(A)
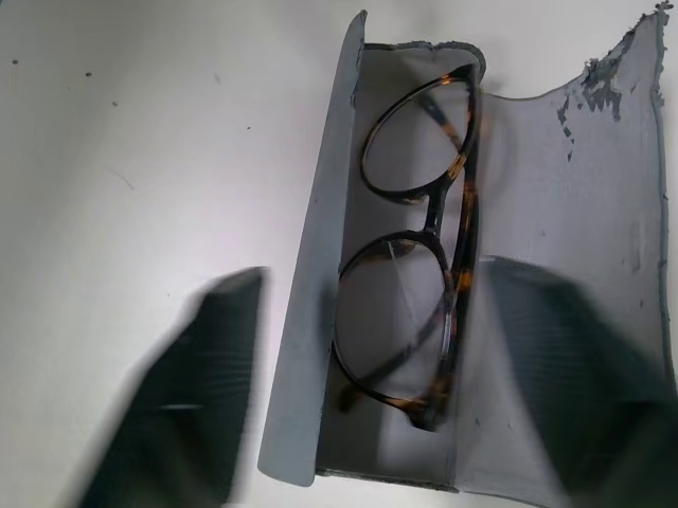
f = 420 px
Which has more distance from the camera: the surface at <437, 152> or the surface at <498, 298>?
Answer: The surface at <437, 152>.
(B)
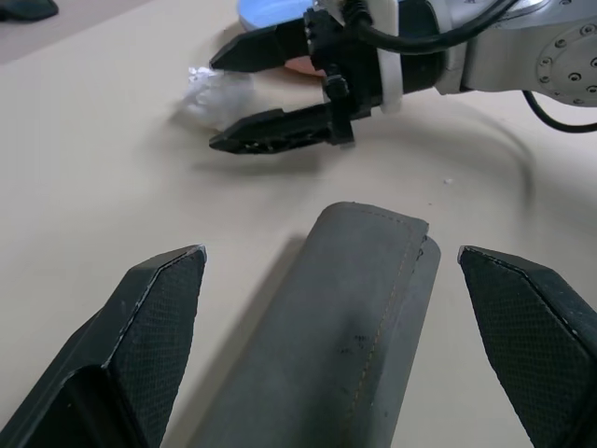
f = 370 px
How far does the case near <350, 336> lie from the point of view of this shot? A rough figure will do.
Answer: Approximately 13 centimetres.
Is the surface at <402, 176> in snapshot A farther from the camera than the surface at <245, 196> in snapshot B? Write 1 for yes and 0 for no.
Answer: 0
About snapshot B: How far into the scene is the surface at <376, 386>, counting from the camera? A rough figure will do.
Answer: Approximately 12 centimetres.
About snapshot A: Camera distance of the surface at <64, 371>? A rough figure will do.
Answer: Approximately 15 centimetres.
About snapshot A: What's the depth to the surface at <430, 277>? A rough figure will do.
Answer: Approximately 16 centimetres.
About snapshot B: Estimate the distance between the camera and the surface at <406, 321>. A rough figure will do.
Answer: Approximately 14 centimetres.
